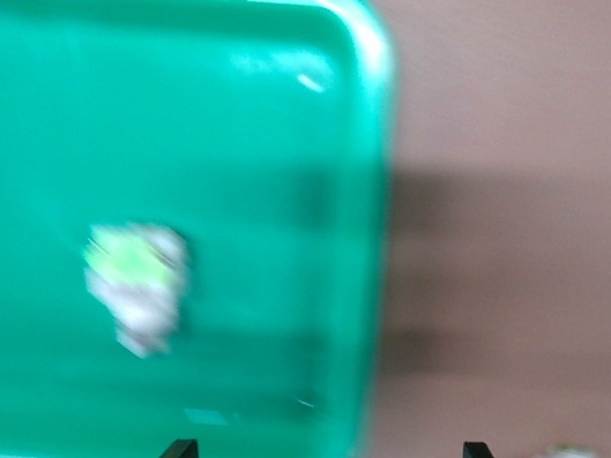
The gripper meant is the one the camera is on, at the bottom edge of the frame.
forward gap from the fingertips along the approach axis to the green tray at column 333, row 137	7 cm
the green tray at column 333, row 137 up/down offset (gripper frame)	up by 13 cm
